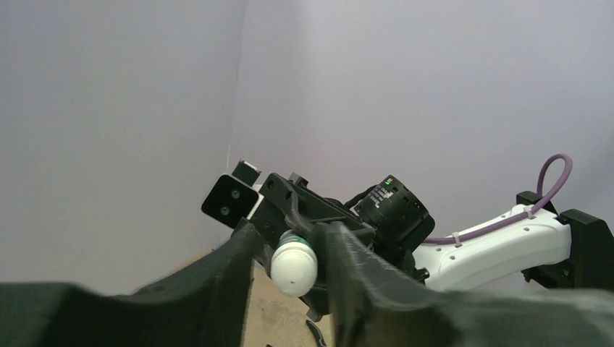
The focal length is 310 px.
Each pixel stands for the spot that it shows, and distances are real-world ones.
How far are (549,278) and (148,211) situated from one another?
2.436 feet

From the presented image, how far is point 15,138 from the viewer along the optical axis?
0.437 metres

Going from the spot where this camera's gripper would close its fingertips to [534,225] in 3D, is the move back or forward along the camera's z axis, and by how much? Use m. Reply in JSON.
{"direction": "forward", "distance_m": 0.202}

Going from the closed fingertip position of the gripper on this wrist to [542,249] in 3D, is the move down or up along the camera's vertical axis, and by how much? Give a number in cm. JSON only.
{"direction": "down", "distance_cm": 5.8}

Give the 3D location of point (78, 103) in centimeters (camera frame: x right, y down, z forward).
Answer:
(-38.4, -11.9, 50.6)

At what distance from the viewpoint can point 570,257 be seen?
0.356 m

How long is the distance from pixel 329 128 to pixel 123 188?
1.588 feet

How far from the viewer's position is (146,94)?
0.623 m

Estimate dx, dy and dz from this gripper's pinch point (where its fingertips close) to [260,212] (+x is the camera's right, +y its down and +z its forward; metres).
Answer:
(-0.036, 0.006, 0.118)

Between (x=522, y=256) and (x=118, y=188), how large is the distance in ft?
2.235

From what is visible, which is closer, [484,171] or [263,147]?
[484,171]

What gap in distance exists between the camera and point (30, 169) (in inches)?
18.21

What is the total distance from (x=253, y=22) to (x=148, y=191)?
20.13 inches

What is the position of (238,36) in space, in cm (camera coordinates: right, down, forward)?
(-20.3, -38.8, 85.8)

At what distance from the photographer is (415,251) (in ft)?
1.156

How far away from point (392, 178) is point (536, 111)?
1.734 feet

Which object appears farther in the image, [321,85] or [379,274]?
[321,85]

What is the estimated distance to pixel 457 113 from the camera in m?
0.693

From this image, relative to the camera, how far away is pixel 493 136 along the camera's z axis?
677 mm

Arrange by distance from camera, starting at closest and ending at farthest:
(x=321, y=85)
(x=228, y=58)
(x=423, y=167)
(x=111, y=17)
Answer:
(x=111, y=17), (x=423, y=167), (x=321, y=85), (x=228, y=58)

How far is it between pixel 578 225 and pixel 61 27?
73.2 cm

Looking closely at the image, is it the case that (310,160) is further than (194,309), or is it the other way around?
(310,160)

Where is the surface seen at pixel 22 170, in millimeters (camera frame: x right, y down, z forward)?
(-428, -8, 454)

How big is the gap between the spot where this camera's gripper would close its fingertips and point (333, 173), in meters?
0.674

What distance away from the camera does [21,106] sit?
435 mm

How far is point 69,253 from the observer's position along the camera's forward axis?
0.551 metres

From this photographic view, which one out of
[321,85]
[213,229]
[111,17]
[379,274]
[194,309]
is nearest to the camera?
[194,309]
